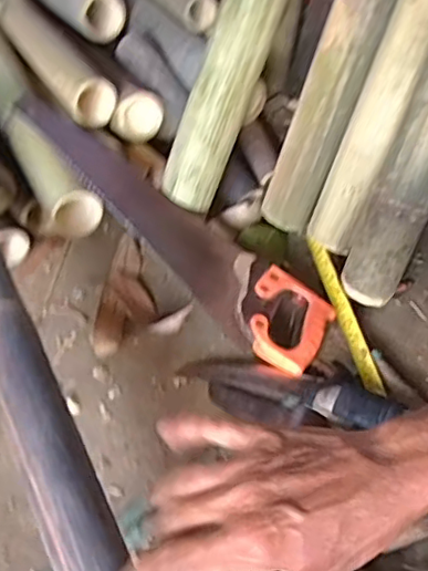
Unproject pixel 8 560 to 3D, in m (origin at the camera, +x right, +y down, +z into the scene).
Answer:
(-0.206, 0.277, 0.654)

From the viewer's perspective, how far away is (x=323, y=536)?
0.335 m

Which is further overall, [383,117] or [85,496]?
[383,117]

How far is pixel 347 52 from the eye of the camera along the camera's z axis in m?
0.778

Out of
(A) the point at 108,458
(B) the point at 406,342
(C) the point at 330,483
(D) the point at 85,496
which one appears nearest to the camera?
(C) the point at 330,483

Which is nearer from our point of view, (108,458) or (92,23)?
(108,458)

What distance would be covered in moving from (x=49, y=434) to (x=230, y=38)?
475 mm

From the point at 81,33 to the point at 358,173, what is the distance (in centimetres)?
52.2

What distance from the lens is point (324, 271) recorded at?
86.3 centimetres

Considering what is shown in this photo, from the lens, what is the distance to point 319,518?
0.336 meters

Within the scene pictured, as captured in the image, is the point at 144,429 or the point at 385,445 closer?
the point at 385,445

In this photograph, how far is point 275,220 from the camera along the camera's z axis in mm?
908

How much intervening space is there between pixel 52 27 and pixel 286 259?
49.3 centimetres

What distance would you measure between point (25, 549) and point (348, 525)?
0.440 metres

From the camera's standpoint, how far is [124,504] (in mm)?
678

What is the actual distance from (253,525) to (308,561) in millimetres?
37

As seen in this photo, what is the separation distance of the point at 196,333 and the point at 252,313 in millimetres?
88

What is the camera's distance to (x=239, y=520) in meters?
0.341

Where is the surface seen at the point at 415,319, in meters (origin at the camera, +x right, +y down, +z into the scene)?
(0.259, 0.043, 0.813)

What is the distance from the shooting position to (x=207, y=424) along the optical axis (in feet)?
1.290

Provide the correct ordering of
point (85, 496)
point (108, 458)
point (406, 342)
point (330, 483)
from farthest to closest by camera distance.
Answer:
point (406, 342)
point (108, 458)
point (85, 496)
point (330, 483)

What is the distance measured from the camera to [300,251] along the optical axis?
0.899 meters

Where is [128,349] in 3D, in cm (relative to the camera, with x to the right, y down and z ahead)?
(-10.4, 8.1, 82.2)
